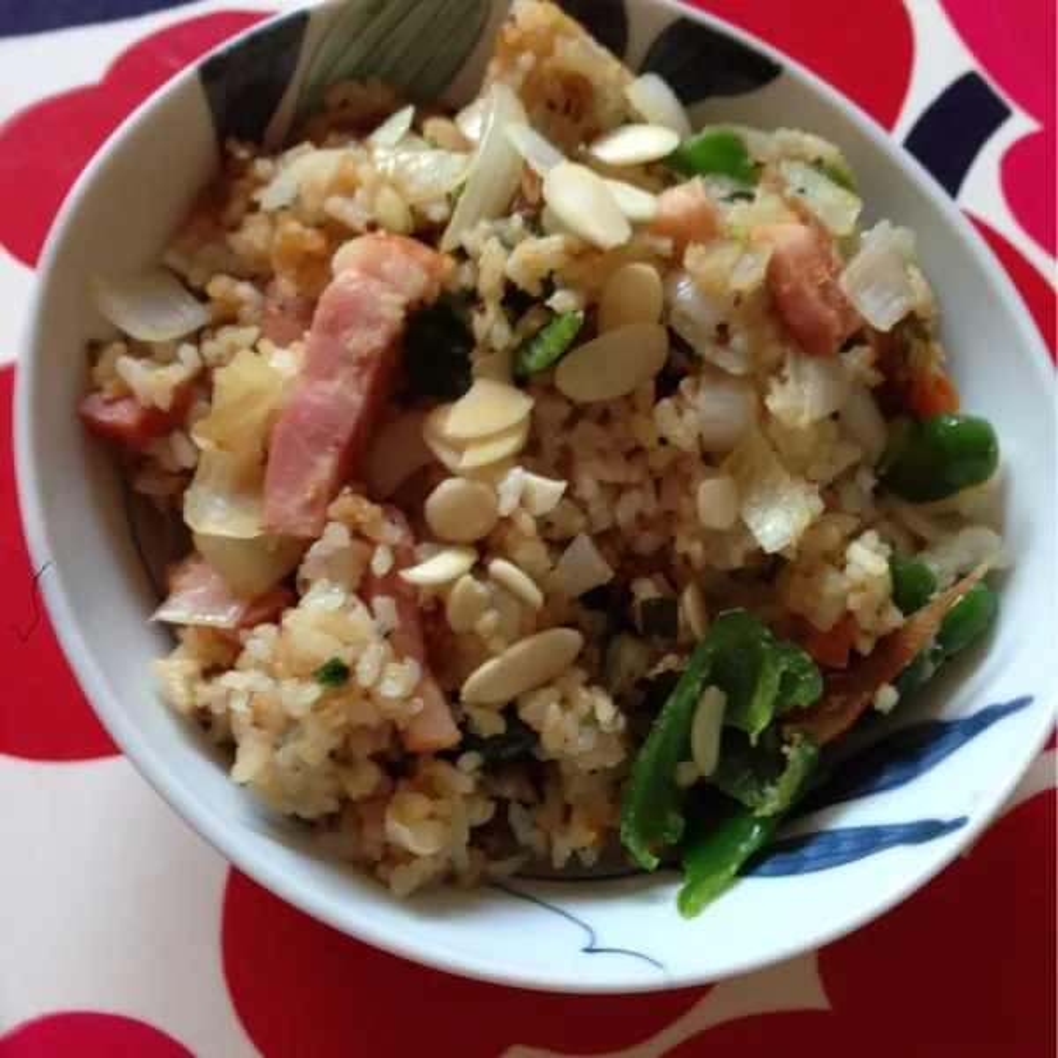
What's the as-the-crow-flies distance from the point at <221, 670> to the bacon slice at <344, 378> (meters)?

0.046

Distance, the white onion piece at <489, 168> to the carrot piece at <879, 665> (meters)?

0.094

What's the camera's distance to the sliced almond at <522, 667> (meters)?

0.263

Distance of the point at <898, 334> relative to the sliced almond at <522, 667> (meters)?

0.084

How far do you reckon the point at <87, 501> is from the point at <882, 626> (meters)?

0.118

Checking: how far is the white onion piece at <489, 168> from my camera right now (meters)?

0.273

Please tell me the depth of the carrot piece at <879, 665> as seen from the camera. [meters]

0.282

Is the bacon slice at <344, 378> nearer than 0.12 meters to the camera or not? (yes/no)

no

